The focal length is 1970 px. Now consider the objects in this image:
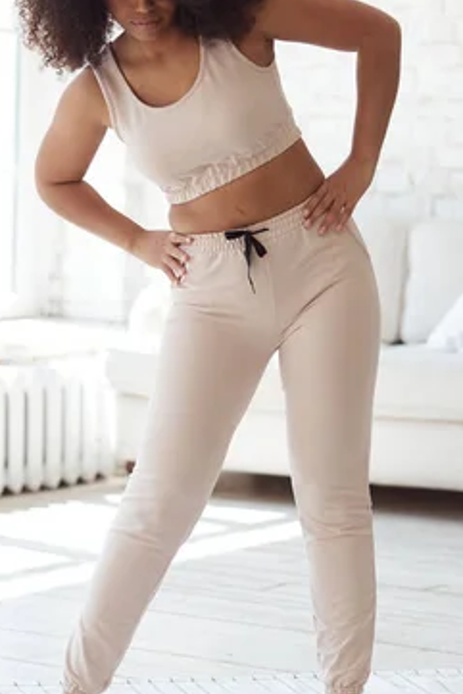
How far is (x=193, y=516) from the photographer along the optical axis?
123 inches

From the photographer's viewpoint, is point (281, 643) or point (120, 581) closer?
point (120, 581)

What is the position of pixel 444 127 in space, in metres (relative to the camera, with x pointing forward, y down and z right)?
(6.75, -0.75, 0.73)

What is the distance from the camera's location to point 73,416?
20.7ft

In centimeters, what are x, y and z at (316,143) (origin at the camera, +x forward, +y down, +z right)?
(696, -72, 30)

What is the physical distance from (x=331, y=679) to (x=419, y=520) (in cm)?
265

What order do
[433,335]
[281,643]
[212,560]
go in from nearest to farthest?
[281,643]
[212,560]
[433,335]

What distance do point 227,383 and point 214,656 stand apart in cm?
104

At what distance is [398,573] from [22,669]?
4.61 feet

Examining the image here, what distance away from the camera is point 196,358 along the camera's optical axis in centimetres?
308

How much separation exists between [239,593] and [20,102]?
2.68 meters

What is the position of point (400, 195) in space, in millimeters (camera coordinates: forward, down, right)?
(6843, -527, 587)

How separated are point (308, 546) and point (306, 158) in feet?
2.03

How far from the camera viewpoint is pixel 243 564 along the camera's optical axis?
16.6 feet

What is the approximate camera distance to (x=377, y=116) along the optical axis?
3.18m

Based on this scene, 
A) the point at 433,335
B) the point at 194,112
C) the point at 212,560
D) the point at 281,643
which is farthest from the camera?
the point at 433,335

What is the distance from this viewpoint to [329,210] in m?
3.09

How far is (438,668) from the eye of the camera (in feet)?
12.7

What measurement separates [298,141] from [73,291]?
12.5ft

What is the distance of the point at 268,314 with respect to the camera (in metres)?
3.07

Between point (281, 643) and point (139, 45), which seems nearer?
point (139, 45)

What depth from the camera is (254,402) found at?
600 centimetres

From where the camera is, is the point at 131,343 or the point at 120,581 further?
the point at 131,343
